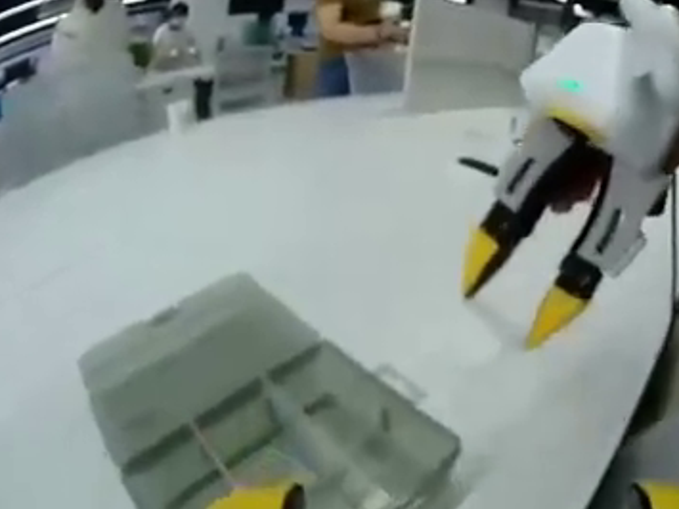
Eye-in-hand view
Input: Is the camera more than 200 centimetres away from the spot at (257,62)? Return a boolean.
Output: true
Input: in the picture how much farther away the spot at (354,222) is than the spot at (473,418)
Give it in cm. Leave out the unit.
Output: 25.6
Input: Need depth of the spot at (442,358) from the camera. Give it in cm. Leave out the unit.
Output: 31.1
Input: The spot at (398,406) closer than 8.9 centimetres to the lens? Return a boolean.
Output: false
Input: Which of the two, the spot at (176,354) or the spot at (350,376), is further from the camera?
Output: spot at (176,354)
